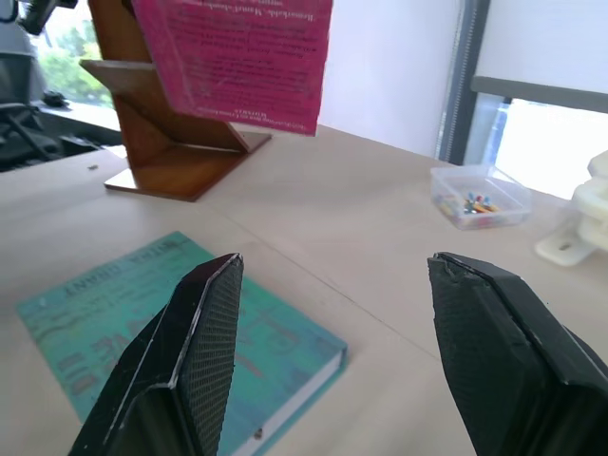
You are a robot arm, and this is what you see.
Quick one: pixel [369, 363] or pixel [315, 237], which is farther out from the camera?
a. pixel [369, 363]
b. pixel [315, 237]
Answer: b
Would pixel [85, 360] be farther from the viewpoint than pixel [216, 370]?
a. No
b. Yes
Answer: b
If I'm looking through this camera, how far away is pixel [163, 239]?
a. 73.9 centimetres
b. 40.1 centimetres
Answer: b
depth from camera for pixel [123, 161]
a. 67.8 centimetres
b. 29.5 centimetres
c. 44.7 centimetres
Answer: a
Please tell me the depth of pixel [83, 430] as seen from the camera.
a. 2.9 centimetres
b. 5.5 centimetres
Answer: b
